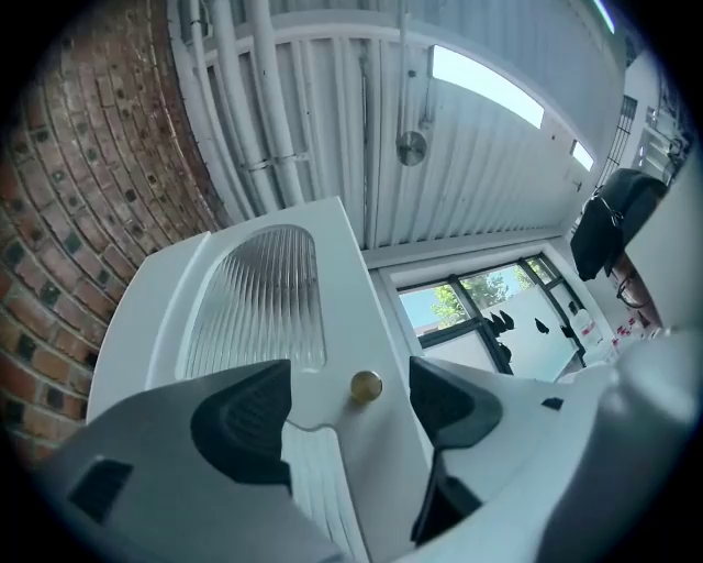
Is it more than 4 m from the camera to the spot at pixel (477, 271)? True or false?
false

Is the spot at pixel (367, 212) or the spot at pixel (461, 310) the nearer one?
spot at pixel (367, 212)

Check which of the spot at pixel (401, 207) and the spot at pixel (453, 253) is farther from the camera.
spot at pixel (453, 253)

Which of the spot at pixel (391, 199) or the spot at pixel (316, 133) is the shorter distance from the camera?
spot at pixel (316, 133)

How far are the spot at pixel (477, 271) and the spot at pixel (461, 310) from each other, in meters? Digits only.
0.70

How far apart, point to point, are the spot at pixel (367, 212) and the spot at pixel (401, 207), in meters? Digits only.
0.33

